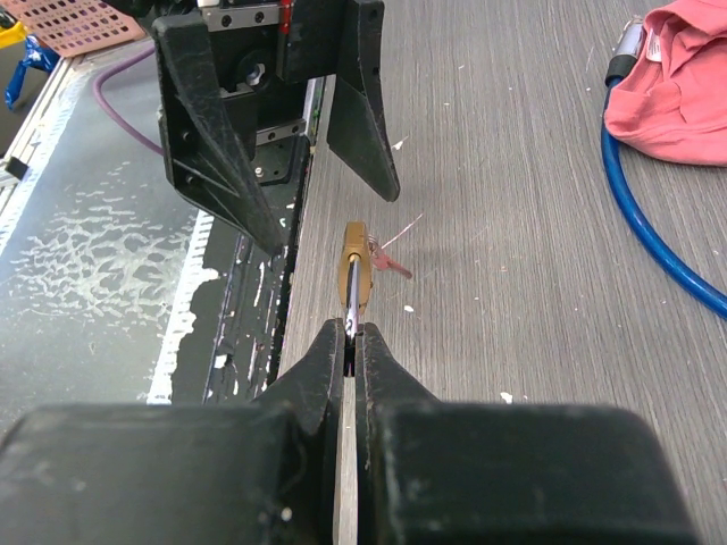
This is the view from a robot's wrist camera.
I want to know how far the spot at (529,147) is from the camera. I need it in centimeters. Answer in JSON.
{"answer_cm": 41.5}
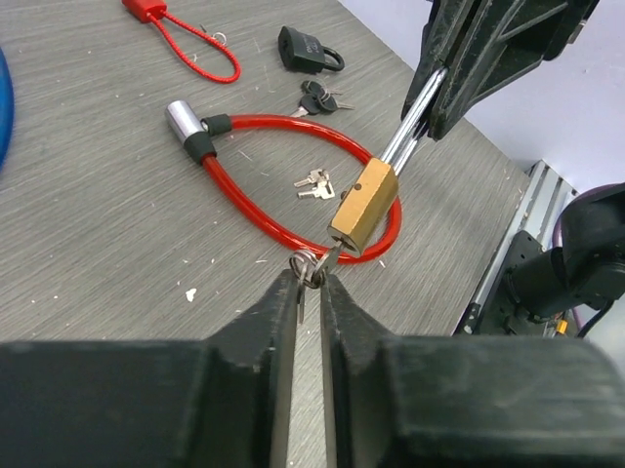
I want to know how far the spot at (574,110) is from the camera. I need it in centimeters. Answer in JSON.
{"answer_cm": 57.2}
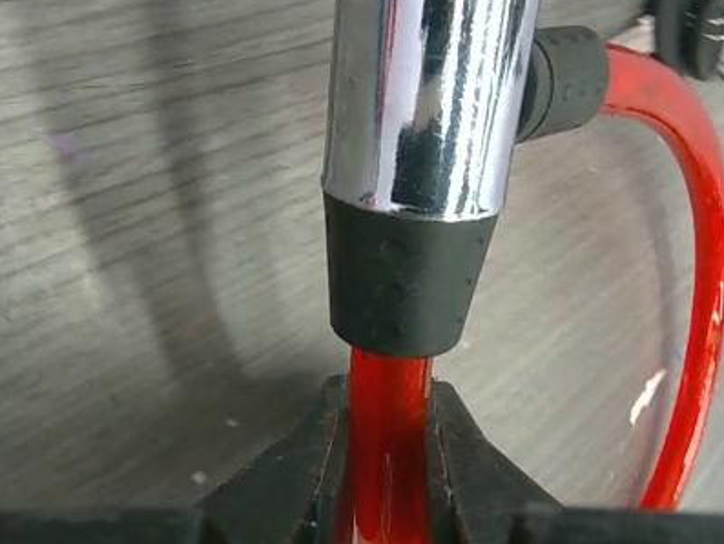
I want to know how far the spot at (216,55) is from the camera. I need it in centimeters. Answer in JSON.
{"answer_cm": 12.7}
